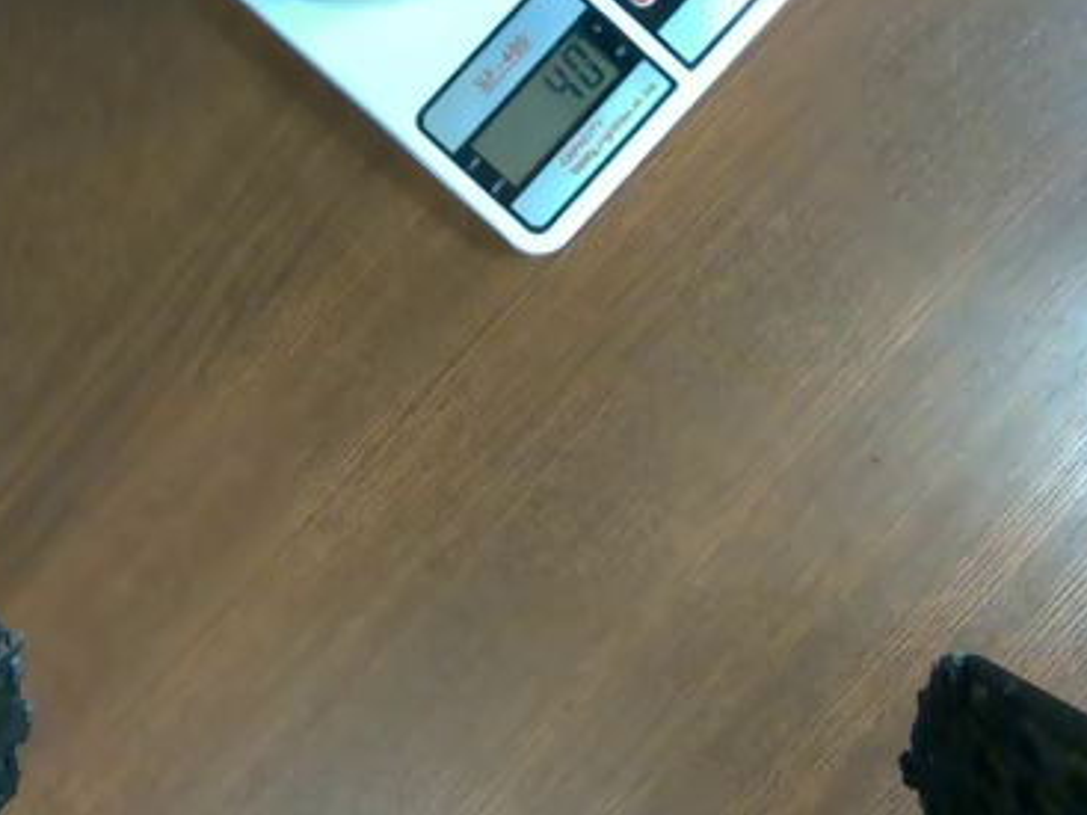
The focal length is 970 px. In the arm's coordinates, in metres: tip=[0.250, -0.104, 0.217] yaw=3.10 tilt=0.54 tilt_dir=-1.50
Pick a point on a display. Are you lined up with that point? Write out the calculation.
Display: pixel (573, 84)
Going straight down, the gripper lands at: (529, 514)
Offset right in the image ≈ 0.014 m
Offset up in the image ≈ 0.140 m
Image right, in the arm's axes = (cos(yaw), sin(yaw)) = (cos(3.10), sin(3.10)) = (-0.999, 0.042)
Image up, in the arm's axes = (-sin(yaw), cos(yaw)) = (-0.042, -0.999)
Move = offset right · image right + offset up · image up = 0.014 · (-0.999, 0.042) + 0.140 · (-0.042, -0.999) = (-0.020, -0.139) m
Goal = tip + move = (0.250, -0.104) + (-0.020, -0.139) = (0.230, -0.243) m
Length of the move = √((-0.020)² + (-0.139)²) = 0.140 m
Lined up (within 0.02 m)? 0.140 ≥ 0.02, so no
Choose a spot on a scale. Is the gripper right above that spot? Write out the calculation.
Scale: pixel (531, 34)
Going straight down, the gripper lands at: (529, 514)
Offset right in the image ≈ 0.002 m
Offset up in the image ≈ 0.155 m
Image right, in the arm's axes = (cos(yaw), sin(yaw)) = (cos(3.10), sin(3.10)) = (-0.999, 0.042)
Image up, in the arm's axes = (-sin(yaw), cos(yaw)) = (-0.042, -0.999)
Move = offset right · image right + offset up · image up = 0.002 · (-0.999, 0.042) + 0.155 · (-0.042, -0.999) = (-0.009, -0.155) m
Goal = tip + move = (0.250, -0.104) + (-0.009, -0.155) = (0.241, -0.259) m
Length of the move = √((-0.009)² + (-0.155)²) = 0.155 m
Lined up (within 0.02 m)? 0.155 ≥ 0.02, so no
